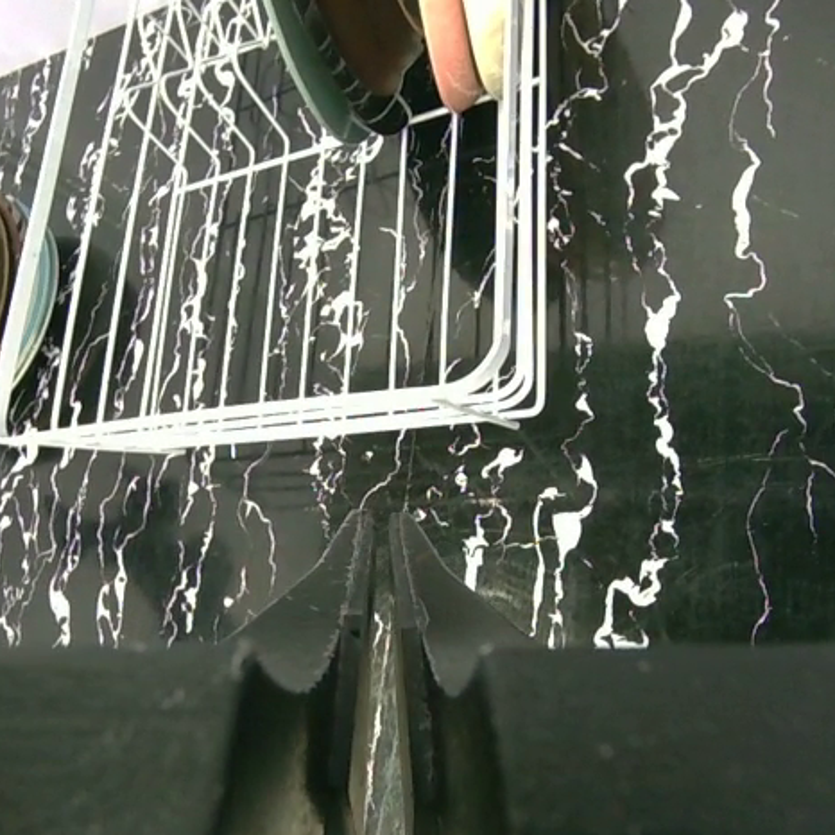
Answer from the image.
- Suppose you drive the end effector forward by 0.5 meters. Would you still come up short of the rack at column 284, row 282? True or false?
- false
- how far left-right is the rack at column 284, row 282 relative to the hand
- left: 6.7 centimeters
